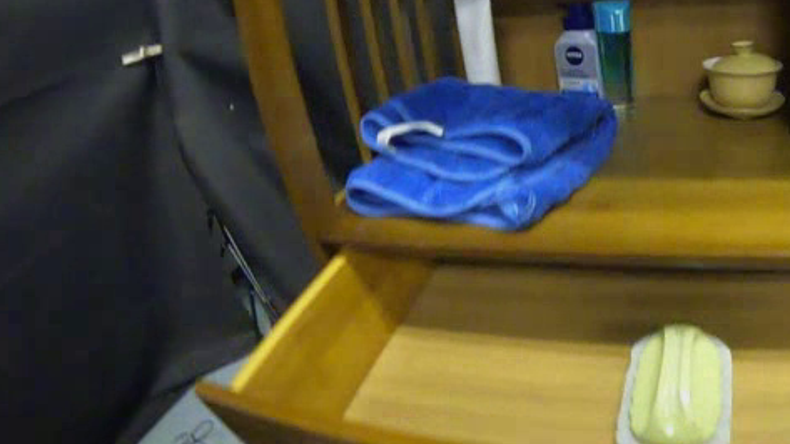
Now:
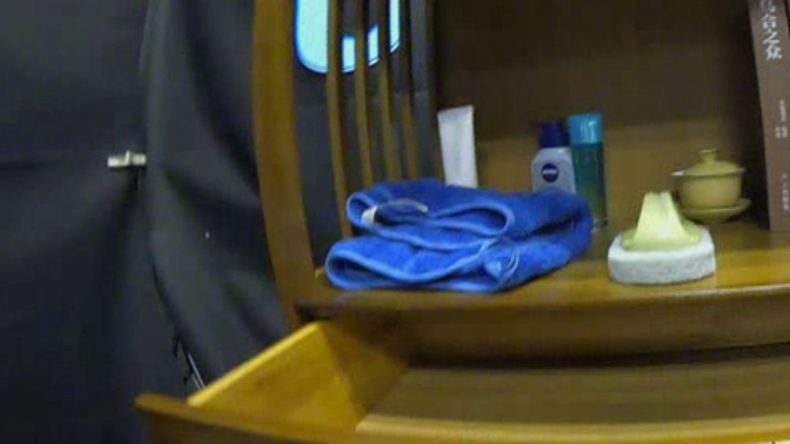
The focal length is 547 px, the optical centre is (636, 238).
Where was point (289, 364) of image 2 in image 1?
[320, 308]
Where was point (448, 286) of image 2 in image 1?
[466, 219]
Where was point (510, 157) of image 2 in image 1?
[533, 37]
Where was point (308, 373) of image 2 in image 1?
[339, 309]
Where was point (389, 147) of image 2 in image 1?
[402, 37]
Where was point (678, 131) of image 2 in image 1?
[715, 14]
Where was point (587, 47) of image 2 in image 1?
out of view
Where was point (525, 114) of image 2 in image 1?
out of view
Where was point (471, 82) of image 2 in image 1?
out of view
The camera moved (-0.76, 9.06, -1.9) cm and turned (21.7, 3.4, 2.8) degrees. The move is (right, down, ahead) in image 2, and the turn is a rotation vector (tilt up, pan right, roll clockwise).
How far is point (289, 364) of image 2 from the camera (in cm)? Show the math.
In image 1: (320, 308)
Lens distortion: too large to triangulate
Depth ≈ 30.5 cm
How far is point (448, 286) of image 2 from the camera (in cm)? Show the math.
In image 1: (466, 219)
Lens distortion: too large to triangulate
Depth ≈ 36.4 cm
